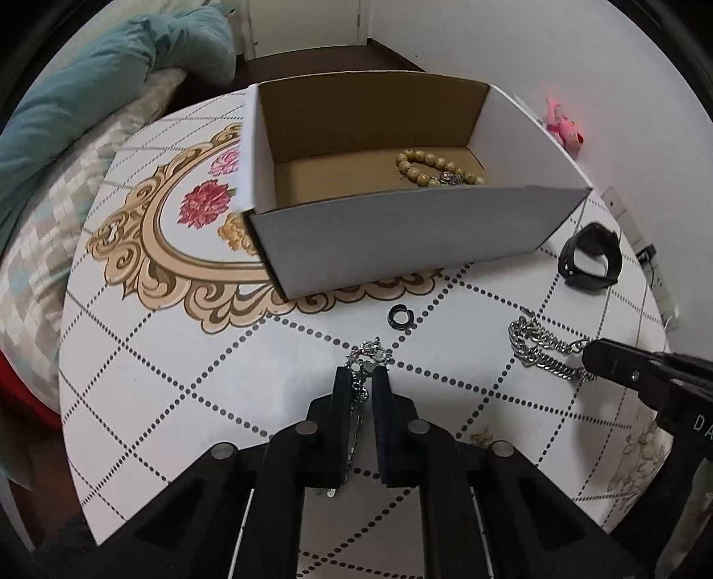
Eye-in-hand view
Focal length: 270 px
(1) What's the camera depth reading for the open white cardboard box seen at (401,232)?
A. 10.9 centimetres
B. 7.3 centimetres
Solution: A
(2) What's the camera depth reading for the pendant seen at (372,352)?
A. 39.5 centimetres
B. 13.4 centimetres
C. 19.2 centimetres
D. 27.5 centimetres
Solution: B
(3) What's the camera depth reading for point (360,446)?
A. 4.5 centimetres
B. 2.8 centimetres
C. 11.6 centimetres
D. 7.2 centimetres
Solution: C
